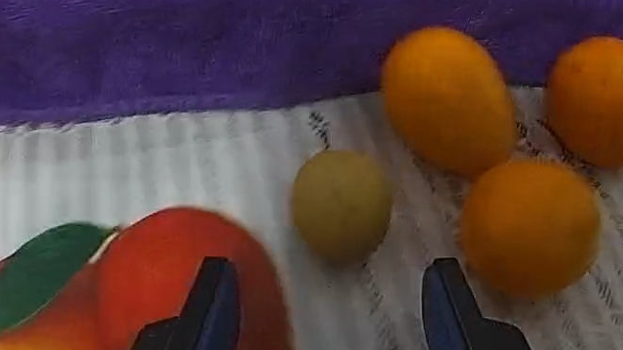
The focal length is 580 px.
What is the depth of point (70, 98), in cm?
14.3
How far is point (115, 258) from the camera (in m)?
0.128
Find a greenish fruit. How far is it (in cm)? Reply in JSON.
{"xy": [342, 208], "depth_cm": 12.5}
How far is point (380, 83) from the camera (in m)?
0.165
